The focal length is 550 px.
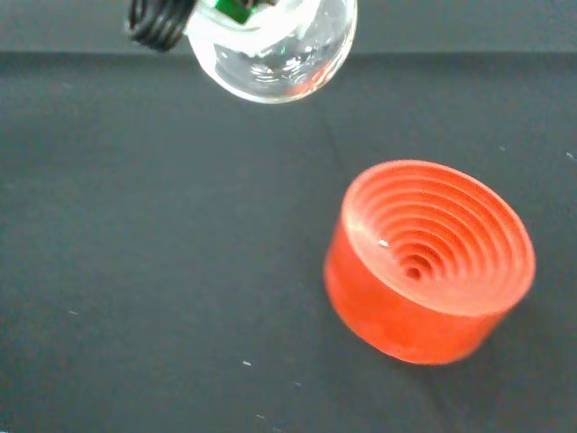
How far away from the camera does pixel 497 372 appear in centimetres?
28.7

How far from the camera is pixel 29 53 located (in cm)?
37.8

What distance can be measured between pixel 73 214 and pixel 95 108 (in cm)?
8.7

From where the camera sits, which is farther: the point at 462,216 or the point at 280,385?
the point at 462,216

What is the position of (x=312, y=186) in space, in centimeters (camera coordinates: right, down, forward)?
(1.3, -2.0, 34.7)

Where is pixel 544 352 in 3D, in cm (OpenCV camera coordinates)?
(13.7, 7.3, 30.0)

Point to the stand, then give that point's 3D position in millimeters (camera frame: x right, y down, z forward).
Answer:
[430, 262], at (78, 25, 310)

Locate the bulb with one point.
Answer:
[271, 50]

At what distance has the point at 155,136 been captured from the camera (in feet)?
1.144

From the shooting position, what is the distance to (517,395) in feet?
0.920

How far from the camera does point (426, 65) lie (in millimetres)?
455

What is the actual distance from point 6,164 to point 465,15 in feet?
1.358

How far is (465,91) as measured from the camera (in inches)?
17.36

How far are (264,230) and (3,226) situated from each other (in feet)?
0.450

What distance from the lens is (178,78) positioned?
0.389 metres

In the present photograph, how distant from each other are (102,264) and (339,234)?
4.83 inches

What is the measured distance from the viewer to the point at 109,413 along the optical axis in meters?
0.240

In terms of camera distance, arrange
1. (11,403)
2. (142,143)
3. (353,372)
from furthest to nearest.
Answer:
(142,143), (353,372), (11,403)

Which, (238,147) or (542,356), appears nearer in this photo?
(542,356)
